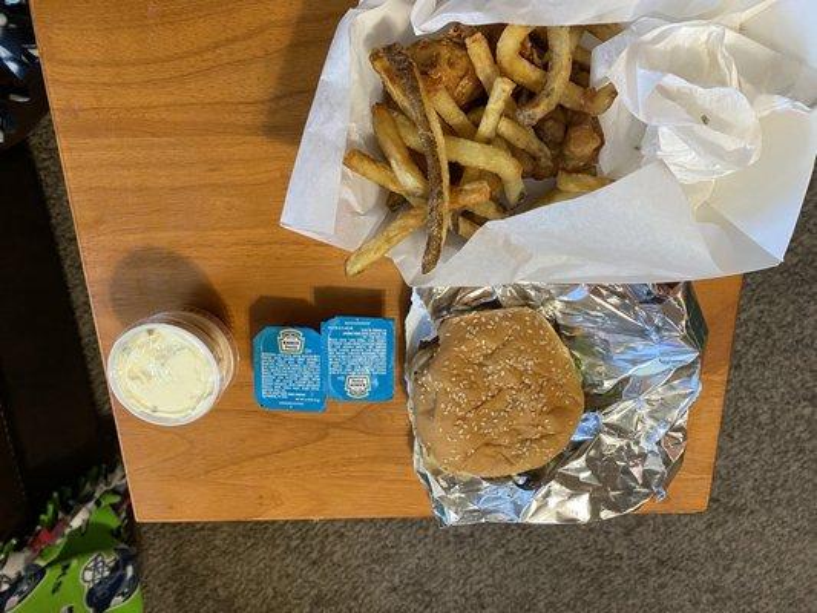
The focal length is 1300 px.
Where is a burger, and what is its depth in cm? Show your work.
Pixel: (497, 394)
Opposite edges: (443, 469), (547, 321)
Apparent size = √((547 − 443)² + (469 − 321)²) = 181 px
Actual size ≈ 11.8 cm
Distance from the camera = focal length × actual size ÷ apparent size = 1300 × 11.8 ÷ 181 = 84.8 cm
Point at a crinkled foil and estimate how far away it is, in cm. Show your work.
Pixel: (618, 397)
Opposite edges: (434, 504), (701, 314)
Apparent size = √((701 − 434)² + (504 − 314)²) = 328 px
Actual size ≈ 21.8 cm
Distance from the camera = focal length × actual size ÷ apparent size = 1300 × 21.8 ÷ 328 = 86.4 cm
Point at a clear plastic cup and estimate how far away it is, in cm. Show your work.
Pixel: (172, 367)
Opposite edges: (112, 391), (233, 340)
Apparent size = √((233 − 112)² + (391 − 340)²) = 131 px
Actual size ≈ 8.4 cm
Distance from the camera = focal length × actual size ÷ apparent size = 1300 × 8.4 ÷ 131 = 83.4 cm
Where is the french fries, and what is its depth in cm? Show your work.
Pixel: (479, 129)
Opposite edges: (347, 261), (620, 28)
Apparent size = √((620 − 347)² + (261 − 28)²) = 359 px
Actual size ≈ 21.3 cm
Distance from the camera = focal length × actual size ÷ apparent size = 1300 × 21.3 ÷ 359 = 77.1 cm
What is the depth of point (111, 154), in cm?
82.9
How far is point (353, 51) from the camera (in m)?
0.768
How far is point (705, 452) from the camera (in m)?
0.914
